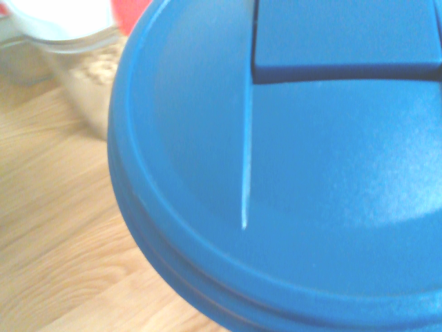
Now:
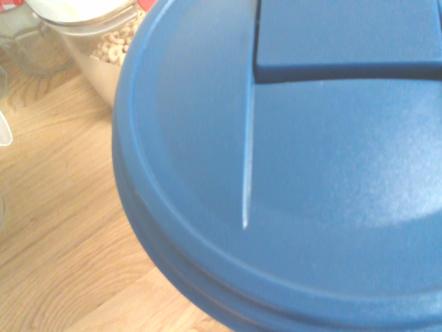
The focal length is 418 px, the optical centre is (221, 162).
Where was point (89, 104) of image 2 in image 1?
[67, 116]
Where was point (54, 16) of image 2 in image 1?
[38, 34]
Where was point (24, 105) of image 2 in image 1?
[2, 111]
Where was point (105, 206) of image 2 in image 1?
[72, 219]
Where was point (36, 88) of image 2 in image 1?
[16, 95]
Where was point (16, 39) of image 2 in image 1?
[3, 47]
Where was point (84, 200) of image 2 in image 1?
[52, 212]
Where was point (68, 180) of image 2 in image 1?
[38, 190]
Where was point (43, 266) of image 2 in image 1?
[3, 275]
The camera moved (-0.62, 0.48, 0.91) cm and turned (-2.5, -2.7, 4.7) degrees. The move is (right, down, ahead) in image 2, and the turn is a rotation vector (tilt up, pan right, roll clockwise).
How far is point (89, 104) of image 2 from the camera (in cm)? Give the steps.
In image 1: (67, 116)
Lens distortion: small
Without the rotation = (67, 116) rotated by (2.5, 2.7, -4.7) degrees = (84, 110)
Disparity in y = 110 − 104 = 6 px, too small to triangulate
Estimated depth ≈ 37.7 cm
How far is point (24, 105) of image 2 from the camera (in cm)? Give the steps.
In image 1: (2, 111)
Lens distortion: small
Without the rotation = (2, 111) rotated by (2.5, 2.7, -4.7) degrees = (21, 111)
Disparity in y = 111 − 105 = 6 px, too small to triangulate
Estimated depth ≈ 38.4 cm
